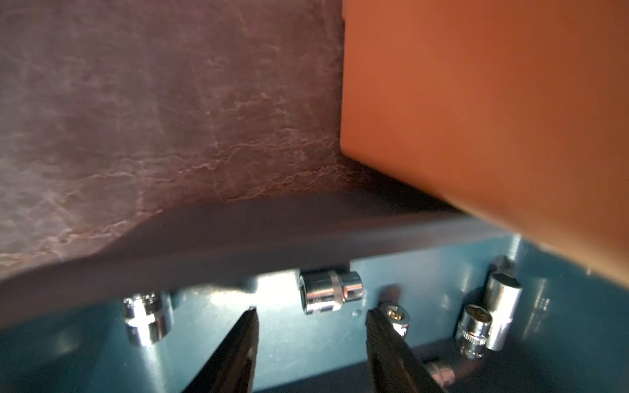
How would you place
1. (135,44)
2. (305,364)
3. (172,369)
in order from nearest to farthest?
(135,44) < (172,369) < (305,364)

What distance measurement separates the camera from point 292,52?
0.09 m

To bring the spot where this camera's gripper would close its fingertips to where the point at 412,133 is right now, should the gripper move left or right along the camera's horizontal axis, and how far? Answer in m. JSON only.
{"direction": "right", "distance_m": 0.023}

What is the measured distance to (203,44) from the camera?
3.16 inches

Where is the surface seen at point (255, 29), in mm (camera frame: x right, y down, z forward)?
(-21, -58, 83)

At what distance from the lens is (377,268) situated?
12.6cm

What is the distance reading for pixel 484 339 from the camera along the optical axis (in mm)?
141

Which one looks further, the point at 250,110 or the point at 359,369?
the point at 359,369

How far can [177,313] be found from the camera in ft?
0.34

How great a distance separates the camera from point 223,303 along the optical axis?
0.11 m

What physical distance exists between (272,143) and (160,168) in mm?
45

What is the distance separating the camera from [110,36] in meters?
0.07

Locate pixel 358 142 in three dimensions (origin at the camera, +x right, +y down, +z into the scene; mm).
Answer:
(17, -18, 80)

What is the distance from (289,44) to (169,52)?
43 mm

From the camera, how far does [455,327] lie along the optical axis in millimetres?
158

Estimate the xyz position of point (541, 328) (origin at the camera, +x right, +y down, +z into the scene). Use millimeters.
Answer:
(152, 83, 146)

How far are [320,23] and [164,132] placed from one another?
73 mm

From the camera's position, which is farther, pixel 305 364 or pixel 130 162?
pixel 305 364

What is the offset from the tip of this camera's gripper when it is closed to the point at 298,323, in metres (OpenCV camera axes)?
(-0.008, 0.017, 0.027)

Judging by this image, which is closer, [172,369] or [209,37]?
[209,37]

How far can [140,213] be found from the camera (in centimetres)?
9.0

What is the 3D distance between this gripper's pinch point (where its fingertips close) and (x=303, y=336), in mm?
40

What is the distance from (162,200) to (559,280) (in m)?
0.23

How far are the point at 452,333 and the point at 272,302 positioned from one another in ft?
0.45

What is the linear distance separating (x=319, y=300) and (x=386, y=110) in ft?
0.27

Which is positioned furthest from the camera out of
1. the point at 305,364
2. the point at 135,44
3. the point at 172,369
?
the point at 305,364

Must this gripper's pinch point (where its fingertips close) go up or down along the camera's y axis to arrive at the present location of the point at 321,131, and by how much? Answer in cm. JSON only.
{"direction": "up", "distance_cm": 7.7}
